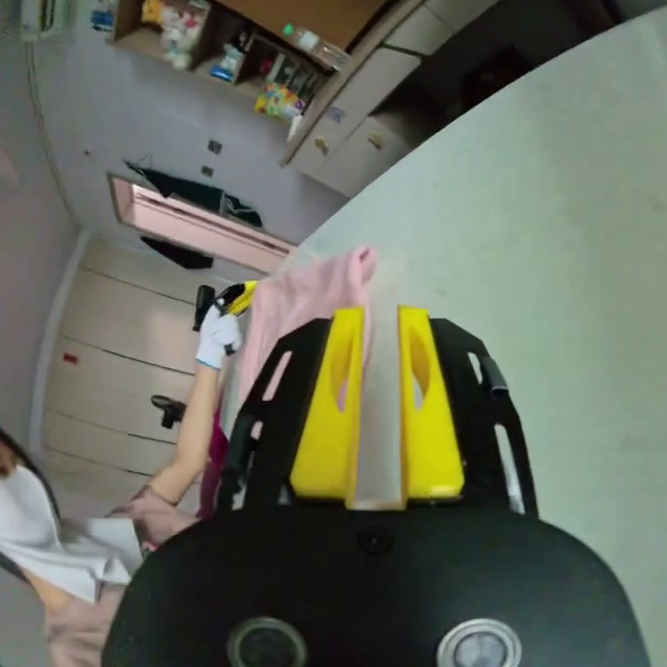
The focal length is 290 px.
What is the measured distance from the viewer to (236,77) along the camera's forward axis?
110.8cm

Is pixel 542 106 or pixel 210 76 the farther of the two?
pixel 210 76

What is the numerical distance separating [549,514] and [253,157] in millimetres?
2299

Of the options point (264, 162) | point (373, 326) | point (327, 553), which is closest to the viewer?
point (327, 553)

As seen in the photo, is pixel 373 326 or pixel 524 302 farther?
pixel 373 326

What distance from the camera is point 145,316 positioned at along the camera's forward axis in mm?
3329

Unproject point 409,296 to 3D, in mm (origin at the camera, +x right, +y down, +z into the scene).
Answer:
(76, -38, 291)

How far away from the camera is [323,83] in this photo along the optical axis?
3.492 ft

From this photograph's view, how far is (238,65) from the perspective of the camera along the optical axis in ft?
3.466

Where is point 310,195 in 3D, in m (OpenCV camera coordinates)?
(-0.203, -1.063, 2.158)

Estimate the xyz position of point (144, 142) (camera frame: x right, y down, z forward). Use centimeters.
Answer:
(-150.1, -138.2, 173.0)

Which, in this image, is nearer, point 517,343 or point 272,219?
point 517,343

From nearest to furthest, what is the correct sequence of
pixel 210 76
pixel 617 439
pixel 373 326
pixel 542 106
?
1. pixel 617 439
2. pixel 542 106
3. pixel 373 326
4. pixel 210 76

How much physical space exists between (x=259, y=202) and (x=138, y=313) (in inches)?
86.53

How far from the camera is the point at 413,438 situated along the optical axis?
0.069m

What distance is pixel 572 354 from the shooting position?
0.141 meters

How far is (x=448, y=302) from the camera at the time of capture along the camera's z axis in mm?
242

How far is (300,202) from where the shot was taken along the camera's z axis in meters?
2.258

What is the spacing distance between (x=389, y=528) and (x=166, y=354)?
397.9 cm

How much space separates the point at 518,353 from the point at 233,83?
5.652 feet

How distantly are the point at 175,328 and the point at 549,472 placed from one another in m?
3.983

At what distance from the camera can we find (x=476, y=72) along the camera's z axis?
0.997 meters

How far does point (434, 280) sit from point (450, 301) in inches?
1.24
